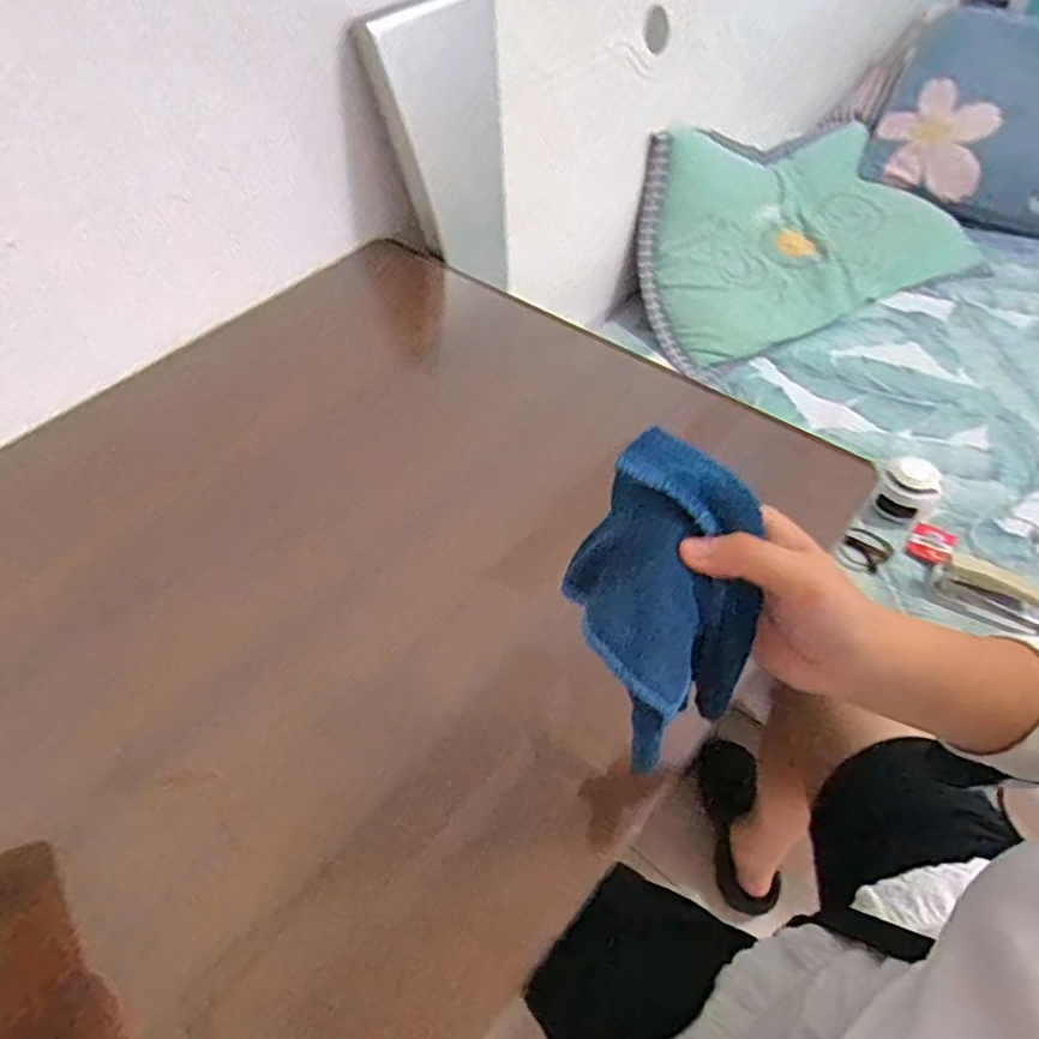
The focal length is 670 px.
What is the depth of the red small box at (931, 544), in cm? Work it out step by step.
Opposite edges: (910, 533), (953, 552)
Actual size ≈ 6.4 cm
Size in pixels = √((953 − 910)² + (552 − 533)²) = 47 px
Distance = focal length × actual size / size in pixels = 670 × 6.4 / 47 = 91.2 cm
